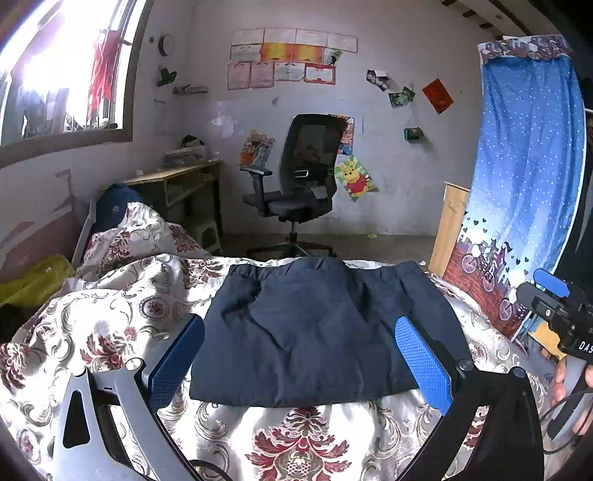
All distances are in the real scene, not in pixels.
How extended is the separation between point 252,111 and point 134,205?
1409mm

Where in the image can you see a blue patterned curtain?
(517, 184)

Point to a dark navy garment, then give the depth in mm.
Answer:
(319, 329), 337 mm

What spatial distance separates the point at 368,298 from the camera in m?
0.42

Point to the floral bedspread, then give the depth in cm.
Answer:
(111, 325), 31.2 cm

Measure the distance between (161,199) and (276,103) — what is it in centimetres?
136.4

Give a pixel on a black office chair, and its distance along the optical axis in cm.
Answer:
(300,184), 115.3 cm

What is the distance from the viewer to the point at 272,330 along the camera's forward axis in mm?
339

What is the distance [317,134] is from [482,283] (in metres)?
1.15

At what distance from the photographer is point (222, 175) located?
1877mm

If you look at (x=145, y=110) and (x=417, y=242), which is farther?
(x=417, y=242)

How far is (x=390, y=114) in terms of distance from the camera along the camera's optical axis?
1717 millimetres

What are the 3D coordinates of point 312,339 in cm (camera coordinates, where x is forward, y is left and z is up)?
(32.6, -2.3, -13.7)

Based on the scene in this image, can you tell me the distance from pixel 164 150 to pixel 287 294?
5.291 feet

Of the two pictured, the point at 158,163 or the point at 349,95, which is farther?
the point at 349,95

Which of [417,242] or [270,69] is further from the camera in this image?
[417,242]

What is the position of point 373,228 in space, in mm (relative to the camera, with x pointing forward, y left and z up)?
(2193, -766, 206)

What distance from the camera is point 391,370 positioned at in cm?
30.3

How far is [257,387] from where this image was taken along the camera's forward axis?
277 mm

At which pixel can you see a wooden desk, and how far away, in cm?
[178,184], 107.2 cm

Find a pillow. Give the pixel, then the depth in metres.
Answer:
(138, 230), 0.609 metres

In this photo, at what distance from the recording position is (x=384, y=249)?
193.0cm

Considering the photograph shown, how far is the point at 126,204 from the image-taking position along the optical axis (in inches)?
28.02
